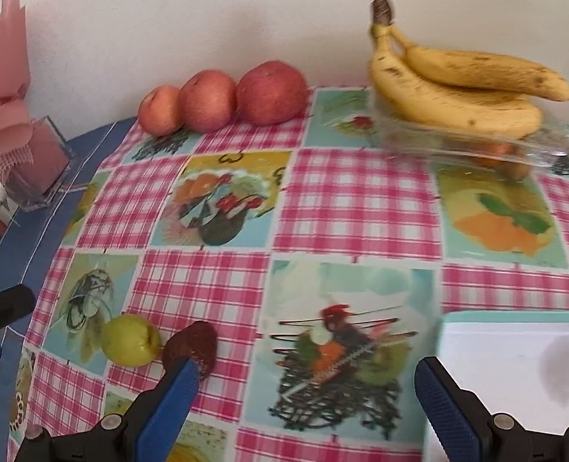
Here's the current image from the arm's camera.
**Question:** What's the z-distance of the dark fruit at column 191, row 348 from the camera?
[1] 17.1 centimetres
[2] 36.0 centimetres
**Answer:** [1]

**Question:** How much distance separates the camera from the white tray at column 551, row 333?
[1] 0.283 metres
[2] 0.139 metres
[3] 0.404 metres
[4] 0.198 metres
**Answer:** [2]

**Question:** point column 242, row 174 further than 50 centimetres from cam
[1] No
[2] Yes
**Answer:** [1]

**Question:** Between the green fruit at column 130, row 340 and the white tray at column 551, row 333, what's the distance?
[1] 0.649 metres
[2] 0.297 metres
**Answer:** [2]

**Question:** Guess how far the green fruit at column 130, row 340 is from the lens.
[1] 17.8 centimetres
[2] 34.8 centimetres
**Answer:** [1]

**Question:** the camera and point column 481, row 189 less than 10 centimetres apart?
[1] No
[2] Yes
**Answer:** [1]

